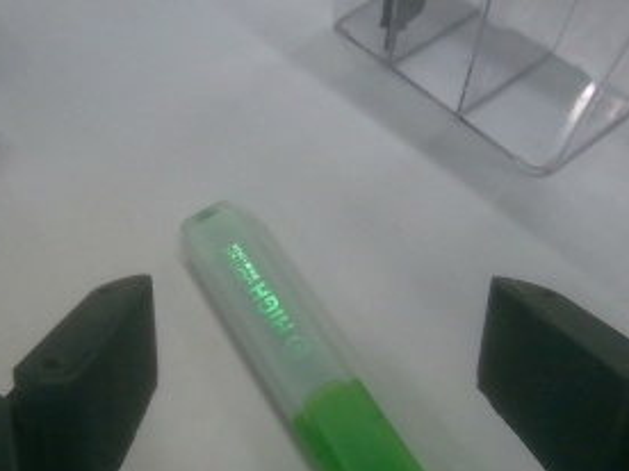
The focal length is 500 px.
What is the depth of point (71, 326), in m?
0.078
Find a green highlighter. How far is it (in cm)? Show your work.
Position in the image: (304, 376)
Endpoints: (267, 393), (338, 348)
Size in pixels = √((338 - 267)² + (393 - 348)²) = 84 px
True size ≈ 2.6 cm
Distance = focal length × true size / size in pixels = 500 × 2.6 / 84 = 15.5 cm
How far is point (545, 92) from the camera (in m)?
0.207
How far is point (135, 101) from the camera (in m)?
0.231
